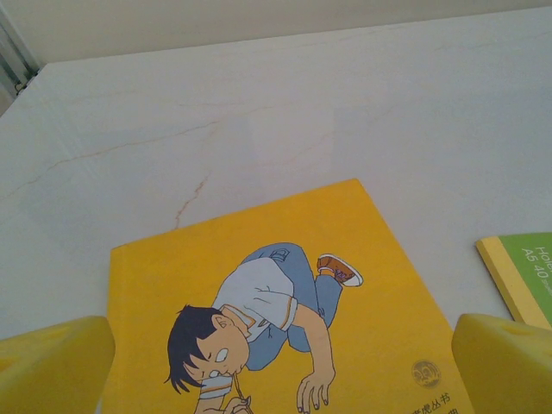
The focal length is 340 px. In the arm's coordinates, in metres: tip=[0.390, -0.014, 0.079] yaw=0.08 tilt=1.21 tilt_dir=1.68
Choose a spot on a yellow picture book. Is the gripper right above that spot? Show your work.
Yellow picture book: pixel (285, 293)
Going straight down, the gripper lands at: (291, 388)
Gap right in the image ≈ -0.002 m
Gap up in the image ≈ 0.040 m
Image right, in the arm's axes = (cos(yaw), sin(yaw)) = (cos(0.08), sin(0.08)) = (0.997, 0.080)
Image up, in the arm's axes = (-sin(yaw), cos(yaw)) = (-0.080, 0.997)
Move = gap right × image right + gap up × image up = -0.002 × (0.997, 0.080) + 0.040 × (-0.080, 0.997) = (-0.005, 0.040) m
Goal = tip + move = (0.390, -0.014) + (-0.005, 0.040) = (0.385, 0.026) m
Length of the move = √((-0.005)² + 0.040²) = 0.040 m
Lined up (within 0.02 m)? 0.040 ≥ 0.02, so no
